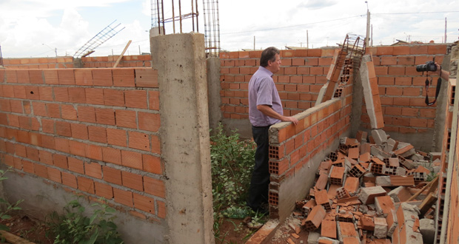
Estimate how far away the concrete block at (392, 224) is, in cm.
320.1
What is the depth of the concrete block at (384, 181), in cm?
417.6
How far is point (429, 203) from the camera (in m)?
3.117
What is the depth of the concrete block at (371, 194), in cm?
374.0
